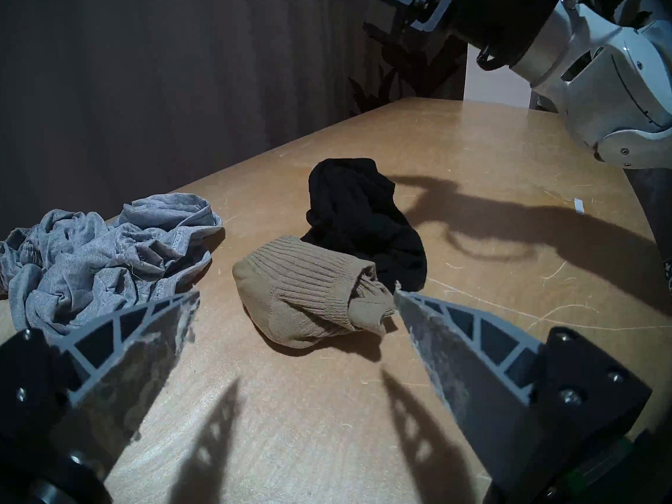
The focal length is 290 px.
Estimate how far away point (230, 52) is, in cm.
96.7
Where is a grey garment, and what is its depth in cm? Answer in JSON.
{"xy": [76, 267], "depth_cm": 19.8}
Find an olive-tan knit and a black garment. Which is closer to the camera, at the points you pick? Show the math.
Olive-tan knit: pixel (306, 294), depth ≈ 17.0 cm
Black garment: pixel (353, 217), depth ≈ 22.2 cm
Compare the depths: 17.0 < 22.2
Closer: olive-tan knit
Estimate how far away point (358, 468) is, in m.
0.12
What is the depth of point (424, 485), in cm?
10.7
